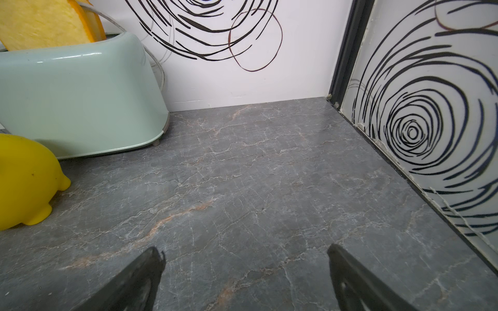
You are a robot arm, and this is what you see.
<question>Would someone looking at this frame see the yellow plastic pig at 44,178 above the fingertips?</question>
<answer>Yes.</answer>
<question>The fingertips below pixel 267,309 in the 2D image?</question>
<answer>No.</answer>
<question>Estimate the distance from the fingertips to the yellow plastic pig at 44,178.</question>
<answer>29.9 cm, roughly.</answer>
